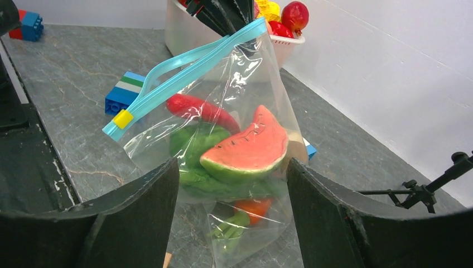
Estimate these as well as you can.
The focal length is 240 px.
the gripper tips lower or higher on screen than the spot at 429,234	Higher.
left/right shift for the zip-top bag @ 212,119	2.2 cm to the left.
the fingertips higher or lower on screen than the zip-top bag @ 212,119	Lower.
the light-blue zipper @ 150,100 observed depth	20.1 cm.
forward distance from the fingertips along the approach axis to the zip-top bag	9.0 cm.
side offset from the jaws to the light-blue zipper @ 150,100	7.0 cm to the left.
